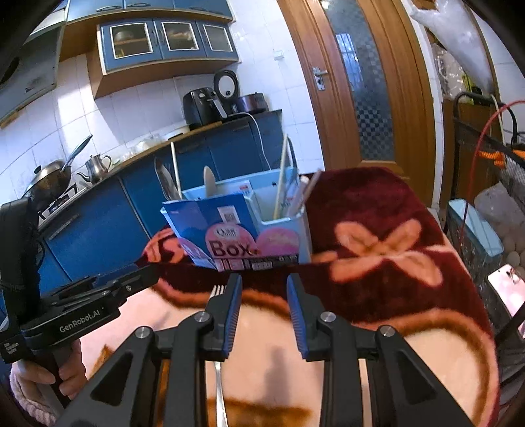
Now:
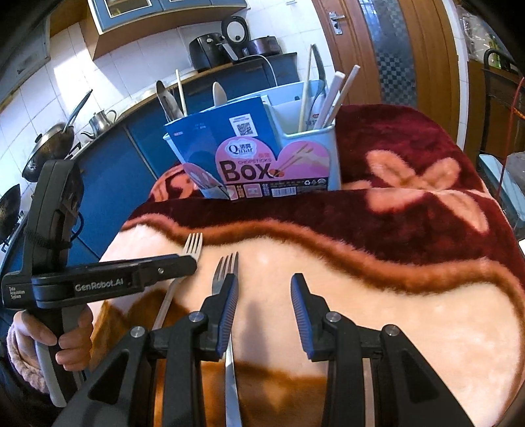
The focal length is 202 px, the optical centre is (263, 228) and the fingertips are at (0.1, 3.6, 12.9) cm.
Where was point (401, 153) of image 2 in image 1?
[367, 222]
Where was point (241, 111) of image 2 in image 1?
[226, 203]
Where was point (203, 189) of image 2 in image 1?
[194, 258]
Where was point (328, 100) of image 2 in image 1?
[299, 191]
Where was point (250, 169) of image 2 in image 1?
[234, 248]
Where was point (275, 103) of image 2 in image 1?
[256, 188]
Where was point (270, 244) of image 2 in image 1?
[250, 310]
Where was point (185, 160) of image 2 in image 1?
[179, 234]
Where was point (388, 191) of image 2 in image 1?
[350, 262]
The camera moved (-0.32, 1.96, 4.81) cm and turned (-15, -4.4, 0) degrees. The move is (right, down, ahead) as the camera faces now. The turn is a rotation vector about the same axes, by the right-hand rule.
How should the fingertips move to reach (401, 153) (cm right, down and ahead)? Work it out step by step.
Same point in image 1: (367, 222)
Lens distortion: too large to triangulate
Depth by eye ~ 20.4 cm
Right of the camera ~ 18.1 cm
Down from the camera ~ -9.7 cm
From the fingertips = (right, down, depth) - fingertips = (18.1, -9.7, 20.4) - (0.1, 3.6, 12.9) = (18.0, -13.3, 7.5) cm
Between the fingers? no
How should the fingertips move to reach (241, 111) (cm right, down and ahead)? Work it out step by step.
Same point in image 1: (226, 203)
Lens distortion: too large to triangulate
Depth by eye ~ 15.0 cm
Right of the camera ~ -1.9 cm
Down from the camera ~ -9.9 cm
From the fingertips = (right, down, depth) - fingertips = (-1.9, -9.9, 15.0) - (0.1, 3.6, 12.9) = (-2.0, -13.5, 2.1) cm
Between the fingers? no
